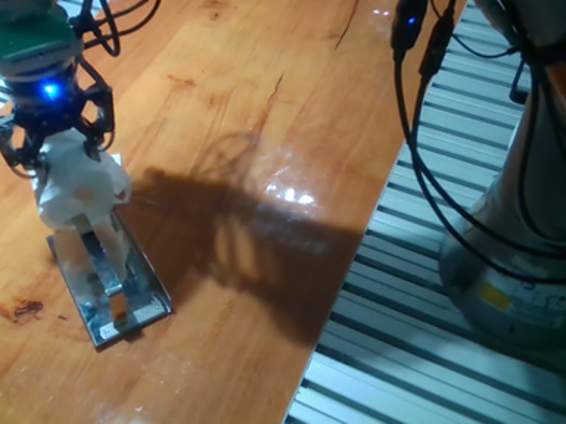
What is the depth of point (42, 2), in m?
0.64
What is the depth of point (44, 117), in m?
0.76
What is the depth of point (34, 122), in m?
0.76
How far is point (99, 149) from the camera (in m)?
0.83
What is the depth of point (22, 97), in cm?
71.4
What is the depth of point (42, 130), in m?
0.76
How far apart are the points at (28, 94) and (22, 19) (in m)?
0.09
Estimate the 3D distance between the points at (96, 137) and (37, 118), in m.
0.08
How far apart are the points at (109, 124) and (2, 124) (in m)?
0.12
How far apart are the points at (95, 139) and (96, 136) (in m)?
0.004
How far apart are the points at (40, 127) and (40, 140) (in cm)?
2.1
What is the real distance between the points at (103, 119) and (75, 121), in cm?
3.6
